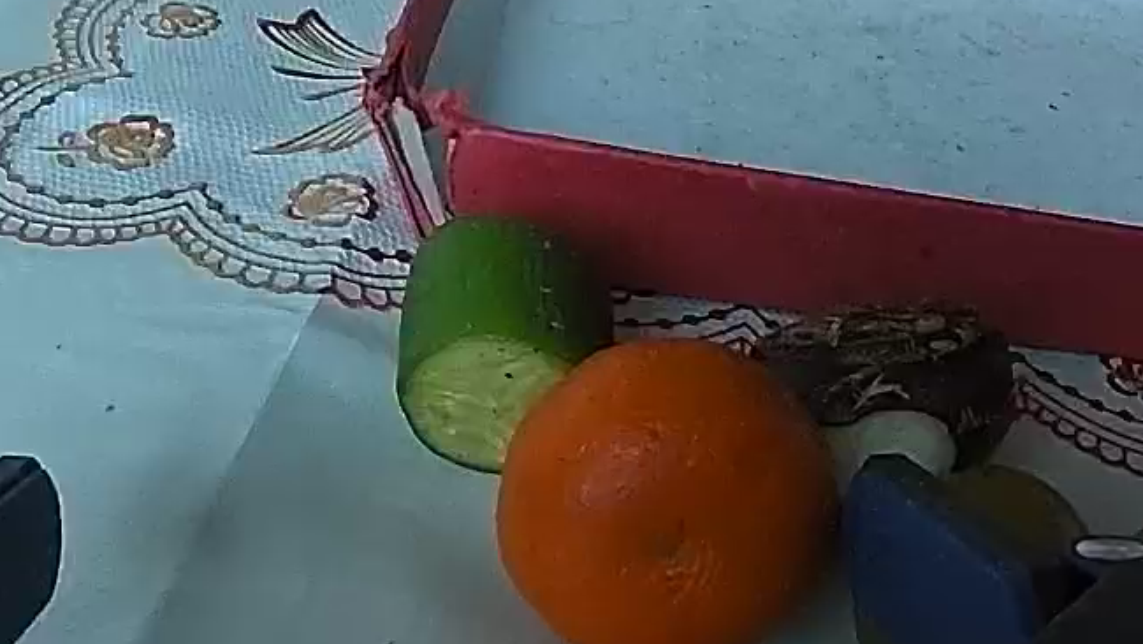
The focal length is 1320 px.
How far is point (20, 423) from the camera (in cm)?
19.2
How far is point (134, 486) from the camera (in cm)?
18.4
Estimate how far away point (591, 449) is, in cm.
15.6
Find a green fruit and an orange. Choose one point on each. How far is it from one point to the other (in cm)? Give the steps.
Green fruit: at (503, 307), depth ~ 18.4 cm
Orange: at (669, 497), depth ~ 15.1 cm
Offset in the image plane ~ 2.7 cm
Depth offset = 18.4 - 15.1 = 3.3 cm
Straight-line distance = sqrt(offset in the image plane**2 + depth offset**2) = sqrt(2.7**2 + 3.3**2) = 4.3 cm
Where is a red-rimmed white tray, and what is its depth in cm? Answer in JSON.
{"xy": [786, 60], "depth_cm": 31.4}
